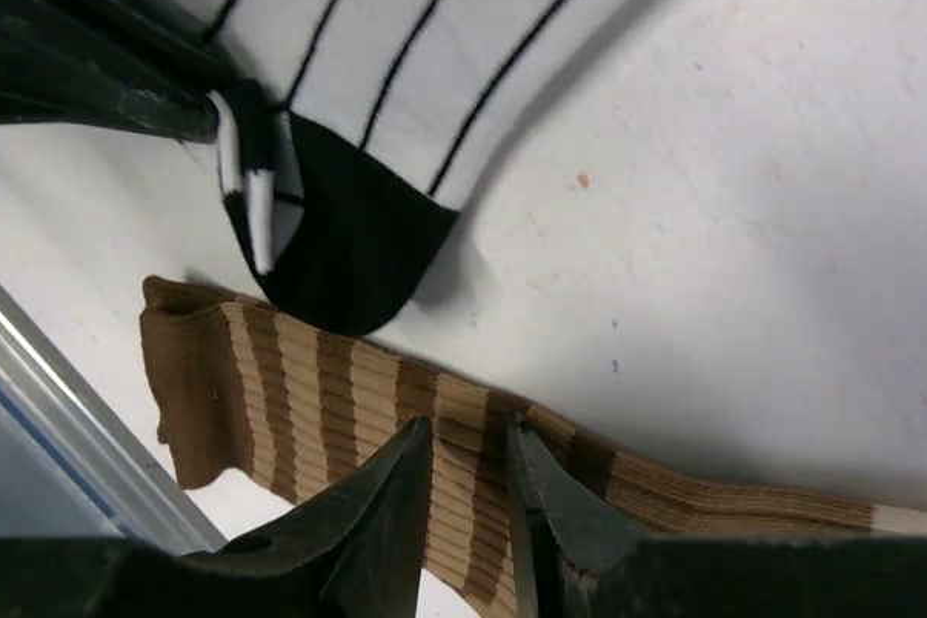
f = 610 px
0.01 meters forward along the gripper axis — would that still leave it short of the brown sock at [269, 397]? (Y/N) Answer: Y
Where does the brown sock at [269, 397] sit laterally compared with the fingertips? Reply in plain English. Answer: The side-to-side move that centers the gripper on the brown sock at [269, 397] is 2.4 inches left.
